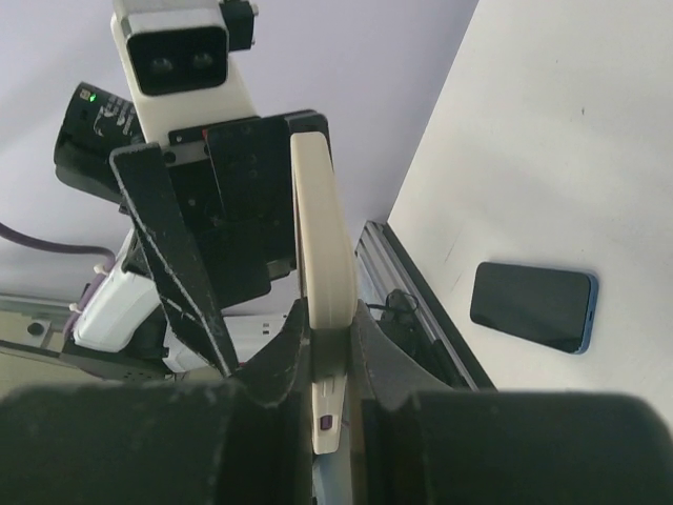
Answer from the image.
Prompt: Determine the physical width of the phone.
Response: Approx. 6.8 cm.

